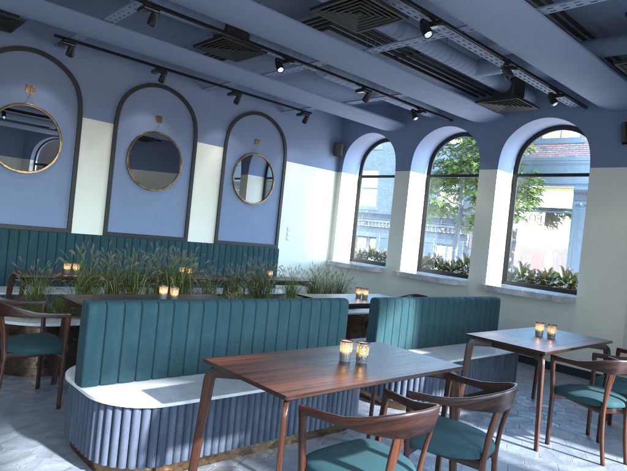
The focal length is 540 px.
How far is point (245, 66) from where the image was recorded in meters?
8.31

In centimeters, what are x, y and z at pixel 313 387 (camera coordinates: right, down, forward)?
(0, 72, 258)

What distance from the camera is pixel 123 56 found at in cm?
691

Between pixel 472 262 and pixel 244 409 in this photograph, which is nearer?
pixel 244 409

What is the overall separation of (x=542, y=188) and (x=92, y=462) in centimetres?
699

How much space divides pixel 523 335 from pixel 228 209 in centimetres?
524

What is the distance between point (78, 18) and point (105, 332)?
3.87m

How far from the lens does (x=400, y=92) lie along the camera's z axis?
7.03 metres

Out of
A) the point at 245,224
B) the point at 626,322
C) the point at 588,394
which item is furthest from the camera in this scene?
the point at 245,224

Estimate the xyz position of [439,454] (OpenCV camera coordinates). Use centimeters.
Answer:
(65, 112, 279)

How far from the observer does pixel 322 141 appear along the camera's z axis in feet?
33.0

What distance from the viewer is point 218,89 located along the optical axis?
8506 millimetres

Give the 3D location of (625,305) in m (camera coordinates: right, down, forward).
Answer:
(3.79, 0.85, 6.60)

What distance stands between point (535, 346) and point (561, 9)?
8.96 ft

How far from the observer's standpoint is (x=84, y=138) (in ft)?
23.6

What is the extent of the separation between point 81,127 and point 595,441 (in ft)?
22.1

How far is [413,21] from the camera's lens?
5977 mm

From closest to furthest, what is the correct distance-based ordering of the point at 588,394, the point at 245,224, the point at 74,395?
the point at 74,395, the point at 588,394, the point at 245,224

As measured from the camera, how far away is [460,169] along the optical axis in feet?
29.5

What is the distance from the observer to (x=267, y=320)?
4.04 metres

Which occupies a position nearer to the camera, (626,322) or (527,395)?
(527,395)

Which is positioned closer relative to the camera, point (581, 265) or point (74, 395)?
point (74, 395)

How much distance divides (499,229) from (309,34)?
4397 mm
